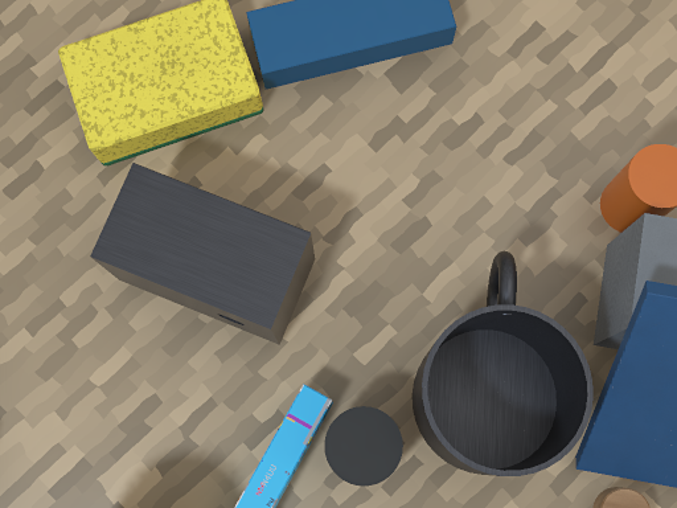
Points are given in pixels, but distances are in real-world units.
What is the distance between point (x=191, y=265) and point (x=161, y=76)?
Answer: approximately 13.4 centimetres
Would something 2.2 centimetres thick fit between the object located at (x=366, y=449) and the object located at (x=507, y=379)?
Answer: no
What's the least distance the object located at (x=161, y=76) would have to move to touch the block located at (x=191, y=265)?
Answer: approximately 2.9 centimetres
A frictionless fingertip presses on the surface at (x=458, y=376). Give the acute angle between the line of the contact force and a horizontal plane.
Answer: approximately 90 deg
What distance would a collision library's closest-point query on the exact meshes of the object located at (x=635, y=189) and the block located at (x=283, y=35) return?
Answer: approximately 13.5 centimetres
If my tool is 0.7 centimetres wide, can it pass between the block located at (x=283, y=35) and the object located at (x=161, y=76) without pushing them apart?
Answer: no
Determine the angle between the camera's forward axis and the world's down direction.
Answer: approximately 11 deg
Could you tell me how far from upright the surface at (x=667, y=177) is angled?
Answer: approximately 90 deg
